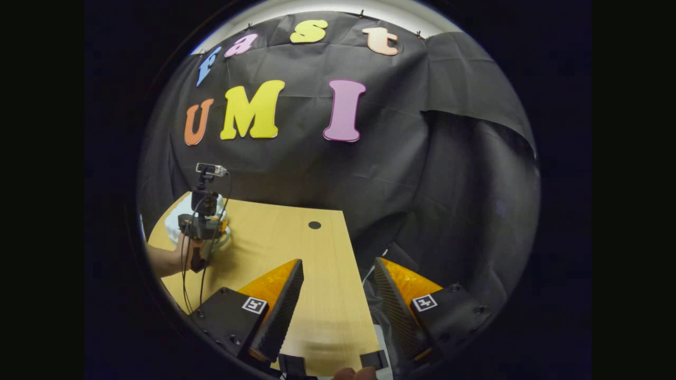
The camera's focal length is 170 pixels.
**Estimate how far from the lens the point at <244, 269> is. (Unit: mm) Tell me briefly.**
The point at <244, 269> has a depth from the camera of 390mm.

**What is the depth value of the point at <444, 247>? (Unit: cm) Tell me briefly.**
The camera is separated from the point at <444, 247> by 66.1cm.

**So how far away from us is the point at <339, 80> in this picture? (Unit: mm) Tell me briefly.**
Measured from the camera, the point at <339, 80> is 559mm away.

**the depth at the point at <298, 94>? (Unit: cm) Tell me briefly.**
The camera sees the point at <298, 94> at a depth of 58.2cm.

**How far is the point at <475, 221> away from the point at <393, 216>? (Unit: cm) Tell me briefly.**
The point at <475, 221> and the point at <393, 216> sit about 47.7cm from each other.

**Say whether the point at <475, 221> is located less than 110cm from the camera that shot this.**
Yes

